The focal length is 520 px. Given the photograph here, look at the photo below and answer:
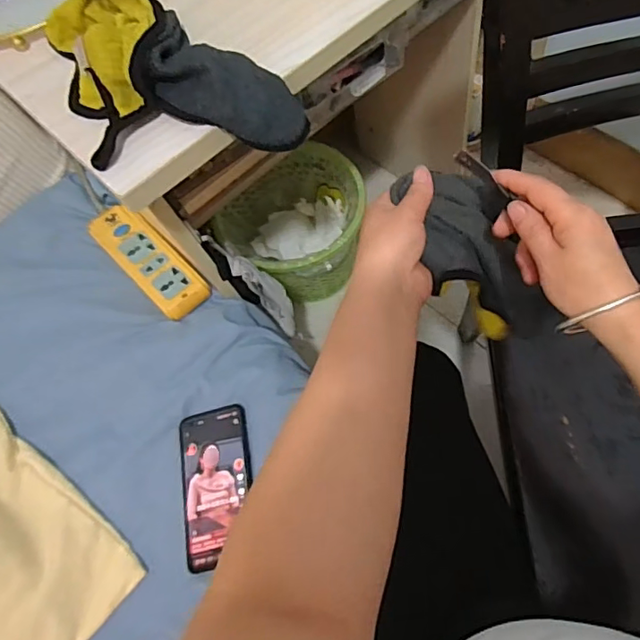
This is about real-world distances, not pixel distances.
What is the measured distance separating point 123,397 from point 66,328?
11.4 centimetres

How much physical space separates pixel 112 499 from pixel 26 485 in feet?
0.30

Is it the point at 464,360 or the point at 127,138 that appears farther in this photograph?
the point at 464,360

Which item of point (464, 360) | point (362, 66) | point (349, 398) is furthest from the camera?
point (464, 360)

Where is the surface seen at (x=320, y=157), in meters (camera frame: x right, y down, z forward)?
(0.004, -0.328, 1.014)

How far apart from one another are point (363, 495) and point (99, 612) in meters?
0.41

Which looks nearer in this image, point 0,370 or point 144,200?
point 144,200

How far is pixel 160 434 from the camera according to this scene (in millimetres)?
643

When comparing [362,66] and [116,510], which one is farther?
[116,510]

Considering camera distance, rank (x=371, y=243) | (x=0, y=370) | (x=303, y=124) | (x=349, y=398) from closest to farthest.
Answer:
(x=349, y=398) → (x=371, y=243) → (x=303, y=124) → (x=0, y=370)

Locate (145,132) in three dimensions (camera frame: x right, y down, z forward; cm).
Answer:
(-13.7, -15.3, 42.8)

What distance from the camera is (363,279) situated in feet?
1.19

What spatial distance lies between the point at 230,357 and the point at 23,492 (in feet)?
0.78

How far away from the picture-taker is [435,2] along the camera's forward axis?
0.56 m

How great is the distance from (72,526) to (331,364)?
41.1cm

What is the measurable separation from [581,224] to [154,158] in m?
0.33

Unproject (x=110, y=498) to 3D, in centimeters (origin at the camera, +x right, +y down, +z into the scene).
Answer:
(-20.9, 17.7, 63.3)

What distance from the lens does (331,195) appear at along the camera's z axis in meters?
1.09

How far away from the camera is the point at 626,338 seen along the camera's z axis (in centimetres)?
29.8

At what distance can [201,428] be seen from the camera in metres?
0.64

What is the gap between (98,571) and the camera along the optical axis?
60.9cm

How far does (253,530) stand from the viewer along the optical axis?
30.7 centimetres

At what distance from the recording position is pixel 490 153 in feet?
1.52
